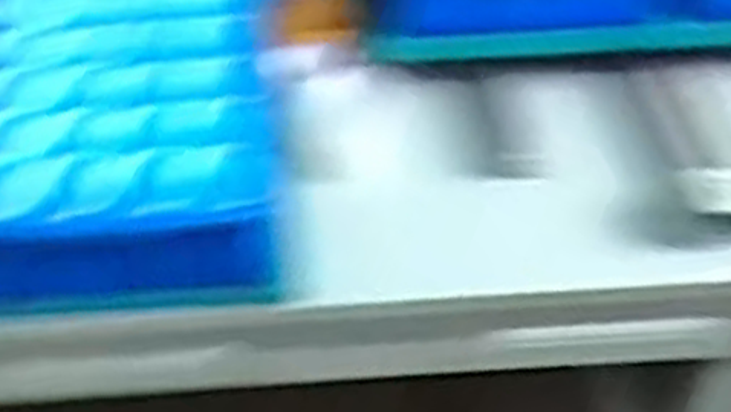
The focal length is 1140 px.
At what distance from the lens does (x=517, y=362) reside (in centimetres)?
101.9

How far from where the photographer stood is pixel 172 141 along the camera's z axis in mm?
953

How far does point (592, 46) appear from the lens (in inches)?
50.06

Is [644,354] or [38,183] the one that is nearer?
[38,183]

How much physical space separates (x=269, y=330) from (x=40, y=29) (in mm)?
369

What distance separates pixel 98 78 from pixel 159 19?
0.108m

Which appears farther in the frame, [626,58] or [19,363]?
[626,58]

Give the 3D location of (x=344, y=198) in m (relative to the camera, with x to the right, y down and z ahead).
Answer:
(-0.021, -0.008, 1.147)

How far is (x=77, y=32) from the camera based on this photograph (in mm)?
1048

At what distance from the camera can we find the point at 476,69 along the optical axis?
129.4 cm

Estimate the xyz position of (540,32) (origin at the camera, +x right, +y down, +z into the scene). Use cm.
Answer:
(18.9, -18.7, 125.7)

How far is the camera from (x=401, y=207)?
1.146 m

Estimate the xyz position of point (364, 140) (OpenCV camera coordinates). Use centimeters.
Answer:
(-0.1, -6.5, 113.6)

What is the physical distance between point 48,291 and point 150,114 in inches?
6.93

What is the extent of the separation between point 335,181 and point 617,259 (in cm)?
28.2

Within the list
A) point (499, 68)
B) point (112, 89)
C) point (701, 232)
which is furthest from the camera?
point (499, 68)

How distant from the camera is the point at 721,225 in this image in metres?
1.099

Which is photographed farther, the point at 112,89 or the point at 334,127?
the point at 334,127

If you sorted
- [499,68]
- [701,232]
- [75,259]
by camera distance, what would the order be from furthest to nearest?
[499,68]
[701,232]
[75,259]

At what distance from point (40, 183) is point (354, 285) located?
350 millimetres

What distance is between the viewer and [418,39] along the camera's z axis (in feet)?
4.149

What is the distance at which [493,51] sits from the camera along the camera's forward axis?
127.2cm

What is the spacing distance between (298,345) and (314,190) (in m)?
0.228
